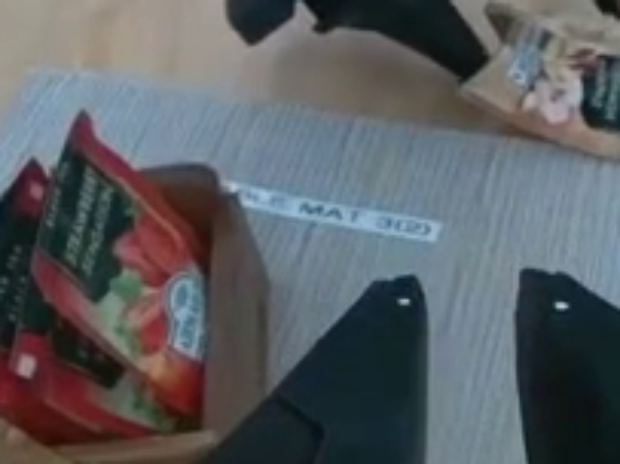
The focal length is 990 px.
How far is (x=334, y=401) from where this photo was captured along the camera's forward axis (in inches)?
2.95

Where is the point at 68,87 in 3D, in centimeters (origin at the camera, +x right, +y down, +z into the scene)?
(-10.5, -6.4, 43.7)

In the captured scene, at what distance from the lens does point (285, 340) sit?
1.122 ft

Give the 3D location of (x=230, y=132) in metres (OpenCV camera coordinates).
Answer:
(-0.032, -0.041, 0.404)

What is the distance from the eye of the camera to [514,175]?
0.366 meters

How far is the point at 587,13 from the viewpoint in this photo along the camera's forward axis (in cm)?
40.7

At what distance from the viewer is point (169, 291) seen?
0.945 ft

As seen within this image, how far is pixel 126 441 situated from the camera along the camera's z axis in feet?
0.901

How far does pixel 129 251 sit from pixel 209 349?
0.118ft

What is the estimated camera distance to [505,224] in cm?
35.3

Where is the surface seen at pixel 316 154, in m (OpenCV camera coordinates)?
(0.003, -0.031, 0.389)

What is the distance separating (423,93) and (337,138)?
41mm

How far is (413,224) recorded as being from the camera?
0.361 metres

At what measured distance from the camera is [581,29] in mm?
400

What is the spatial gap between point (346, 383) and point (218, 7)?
15.47 inches

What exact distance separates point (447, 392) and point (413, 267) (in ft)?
0.162

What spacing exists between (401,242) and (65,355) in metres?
0.136

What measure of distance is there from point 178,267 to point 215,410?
44 millimetres
